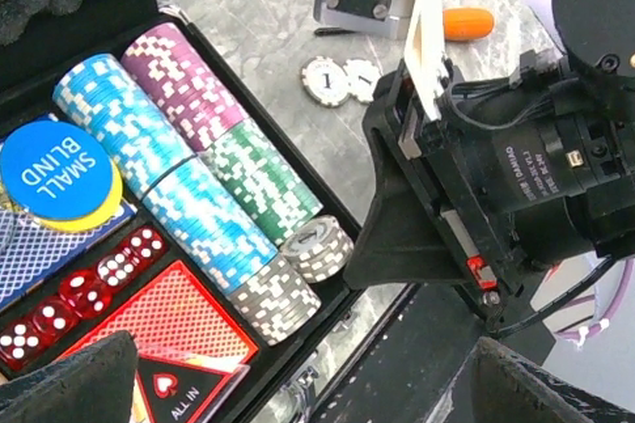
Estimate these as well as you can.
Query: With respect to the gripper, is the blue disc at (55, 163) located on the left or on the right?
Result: In the photo, the blue disc at (55, 163) is found to the left of the gripper.
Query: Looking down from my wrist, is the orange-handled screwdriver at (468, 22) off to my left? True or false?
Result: false
